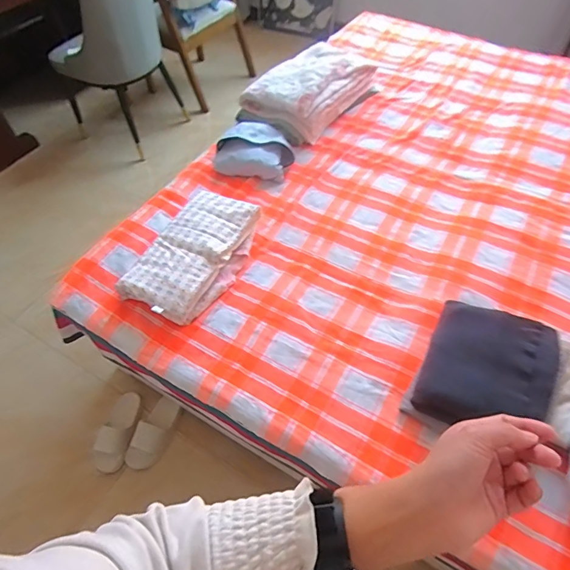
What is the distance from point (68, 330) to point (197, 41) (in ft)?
6.130

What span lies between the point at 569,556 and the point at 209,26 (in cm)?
263.5

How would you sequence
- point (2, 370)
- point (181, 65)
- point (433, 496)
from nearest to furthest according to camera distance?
point (433, 496) → point (2, 370) → point (181, 65)

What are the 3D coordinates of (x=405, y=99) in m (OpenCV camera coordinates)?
(0.461, -0.711, 1.604)

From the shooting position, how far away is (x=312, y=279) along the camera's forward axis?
3.765ft

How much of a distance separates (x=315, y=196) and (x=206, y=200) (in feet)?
1.131

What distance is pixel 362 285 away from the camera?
1.119 meters

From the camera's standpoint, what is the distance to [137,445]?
1.349 meters

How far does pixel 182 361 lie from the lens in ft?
3.353

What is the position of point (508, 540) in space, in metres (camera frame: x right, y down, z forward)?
(0.407, 0.464, 0.758)

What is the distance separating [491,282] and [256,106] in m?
1.009

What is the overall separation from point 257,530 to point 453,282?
36.20 inches

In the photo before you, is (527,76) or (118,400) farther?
(527,76)

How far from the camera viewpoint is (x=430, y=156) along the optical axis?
1401mm

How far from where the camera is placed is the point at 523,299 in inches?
40.02

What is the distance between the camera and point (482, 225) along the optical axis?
1187 millimetres

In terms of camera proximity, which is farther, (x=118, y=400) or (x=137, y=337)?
(x=118, y=400)

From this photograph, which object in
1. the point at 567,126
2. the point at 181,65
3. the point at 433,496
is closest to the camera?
the point at 433,496

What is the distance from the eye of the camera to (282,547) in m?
0.286

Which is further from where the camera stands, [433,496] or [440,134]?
[440,134]

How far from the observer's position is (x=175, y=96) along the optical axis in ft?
7.915

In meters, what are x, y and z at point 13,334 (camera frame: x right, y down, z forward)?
(-1.063, 0.194, 1.636)

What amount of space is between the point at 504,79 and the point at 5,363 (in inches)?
87.70
